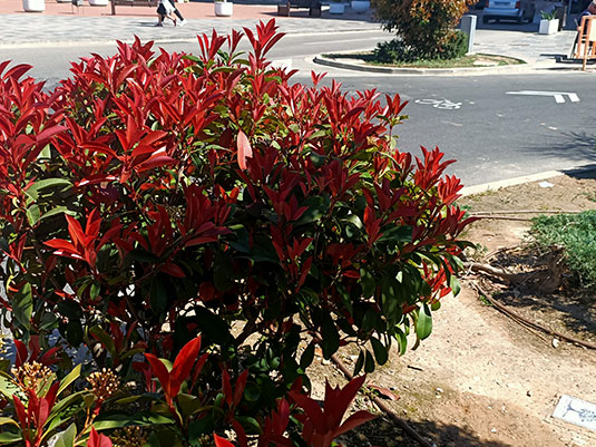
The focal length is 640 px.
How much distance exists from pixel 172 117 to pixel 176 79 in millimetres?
664

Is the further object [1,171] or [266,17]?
[266,17]

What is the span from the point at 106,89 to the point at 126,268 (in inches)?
48.7

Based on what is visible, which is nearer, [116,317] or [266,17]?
[116,317]

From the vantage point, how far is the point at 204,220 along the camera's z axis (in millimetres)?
1920

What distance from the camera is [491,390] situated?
357 centimetres

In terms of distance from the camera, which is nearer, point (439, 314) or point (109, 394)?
point (109, 394)

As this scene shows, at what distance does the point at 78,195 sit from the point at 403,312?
4.23 feet

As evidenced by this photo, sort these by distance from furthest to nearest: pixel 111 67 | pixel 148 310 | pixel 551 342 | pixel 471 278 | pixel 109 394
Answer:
1. pixel 471 278
2. pixel 551 342
3. pixel 111 67
4. pixel 148 310
5. pixel 109 394

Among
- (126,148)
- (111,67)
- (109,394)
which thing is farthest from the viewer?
(111,67)

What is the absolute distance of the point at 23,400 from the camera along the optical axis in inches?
62.1

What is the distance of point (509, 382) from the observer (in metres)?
3.65

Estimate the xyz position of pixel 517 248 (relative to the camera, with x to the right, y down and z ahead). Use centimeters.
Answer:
(178, 20, 524)

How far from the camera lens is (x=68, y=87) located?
2.85 m

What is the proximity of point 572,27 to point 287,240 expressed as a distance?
110ft

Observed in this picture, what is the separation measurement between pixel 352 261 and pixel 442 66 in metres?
15.6

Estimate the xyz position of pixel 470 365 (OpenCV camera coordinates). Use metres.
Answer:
(1.01, 0.83, 3.80)

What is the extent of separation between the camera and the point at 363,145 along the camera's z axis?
8.66 ft

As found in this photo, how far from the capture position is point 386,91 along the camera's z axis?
12931 millimetres

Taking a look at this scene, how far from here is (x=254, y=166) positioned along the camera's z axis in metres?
2.17

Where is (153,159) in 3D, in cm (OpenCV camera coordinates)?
(-44, -19, 191)

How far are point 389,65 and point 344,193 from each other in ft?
50.3

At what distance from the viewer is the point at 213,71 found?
10.2 feet
